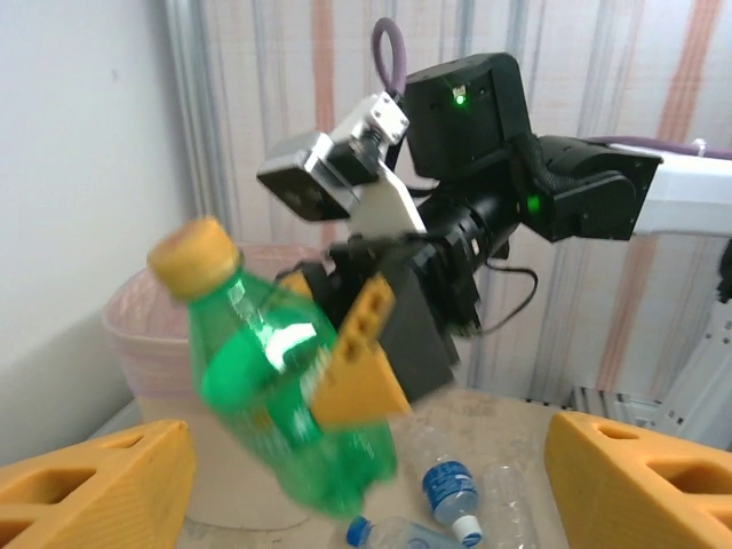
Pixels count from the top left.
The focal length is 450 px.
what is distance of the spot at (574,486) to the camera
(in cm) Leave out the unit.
8.2
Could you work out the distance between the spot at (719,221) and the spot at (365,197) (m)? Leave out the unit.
0.273
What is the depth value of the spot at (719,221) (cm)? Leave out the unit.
31.8
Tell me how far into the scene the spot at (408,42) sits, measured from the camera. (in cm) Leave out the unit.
68.2
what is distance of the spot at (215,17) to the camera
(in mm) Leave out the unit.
756
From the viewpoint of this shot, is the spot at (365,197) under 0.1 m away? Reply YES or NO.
NO.
